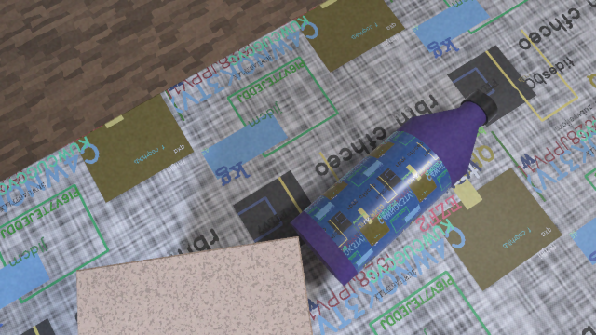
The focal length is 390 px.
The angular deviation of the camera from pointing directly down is 13 deg.
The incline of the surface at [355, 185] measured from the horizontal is 38 deg.
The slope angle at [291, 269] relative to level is 0 deg.
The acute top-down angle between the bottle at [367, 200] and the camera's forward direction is 47 deg.
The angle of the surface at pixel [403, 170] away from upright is 83 deg.
